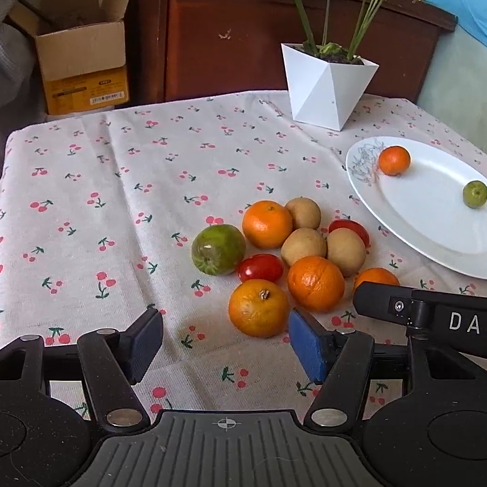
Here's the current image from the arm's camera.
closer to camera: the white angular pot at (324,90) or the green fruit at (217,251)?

The green fruit is closer to the camera.

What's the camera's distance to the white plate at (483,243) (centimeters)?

It's 25.1cm away.

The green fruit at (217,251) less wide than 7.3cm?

Yes

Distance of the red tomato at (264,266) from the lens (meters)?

Roughly 0.197m.

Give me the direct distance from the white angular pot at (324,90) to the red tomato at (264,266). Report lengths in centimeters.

Around 23.5cm.

